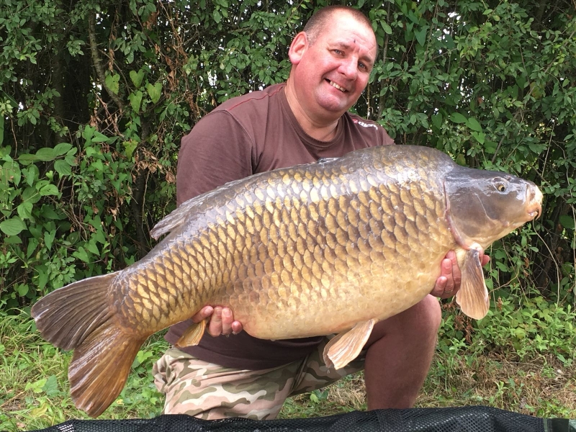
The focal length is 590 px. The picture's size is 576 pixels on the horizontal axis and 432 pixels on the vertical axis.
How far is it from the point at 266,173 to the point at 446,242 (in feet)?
1.47

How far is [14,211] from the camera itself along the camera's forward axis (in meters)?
2.75

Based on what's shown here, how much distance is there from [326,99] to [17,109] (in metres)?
1.96

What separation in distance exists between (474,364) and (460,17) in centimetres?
158

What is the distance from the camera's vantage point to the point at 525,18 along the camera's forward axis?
2.92 m

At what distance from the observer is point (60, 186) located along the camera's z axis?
292 cm

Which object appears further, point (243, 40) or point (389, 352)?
point (243, 40)

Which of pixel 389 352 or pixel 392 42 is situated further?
pixel 392 42

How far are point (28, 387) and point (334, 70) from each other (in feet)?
5.51

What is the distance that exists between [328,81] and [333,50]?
0.10 m

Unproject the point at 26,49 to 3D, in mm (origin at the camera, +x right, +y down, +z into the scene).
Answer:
(-1194, -760, 2697)

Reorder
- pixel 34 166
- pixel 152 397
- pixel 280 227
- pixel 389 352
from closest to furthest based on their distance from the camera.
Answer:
1. pixel 280 227
2. pixel 389 352
3. pixel 152 397
4. pixel 34 166

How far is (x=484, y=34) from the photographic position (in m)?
2.59

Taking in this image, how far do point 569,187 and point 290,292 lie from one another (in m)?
2.04

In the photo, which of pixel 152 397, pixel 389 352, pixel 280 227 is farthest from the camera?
pixel 152 397

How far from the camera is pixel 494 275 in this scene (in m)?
2.76

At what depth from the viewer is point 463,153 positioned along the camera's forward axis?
2947mm

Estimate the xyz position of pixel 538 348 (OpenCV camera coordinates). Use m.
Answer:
(1.11, 0.59, 2.62)

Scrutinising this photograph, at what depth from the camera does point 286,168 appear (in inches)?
55.2

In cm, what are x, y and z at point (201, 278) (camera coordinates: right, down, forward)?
(-20, 14, 135)

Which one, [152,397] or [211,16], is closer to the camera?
[152,397]

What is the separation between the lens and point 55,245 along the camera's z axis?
288 centimetres

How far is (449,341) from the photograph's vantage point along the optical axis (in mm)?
2758
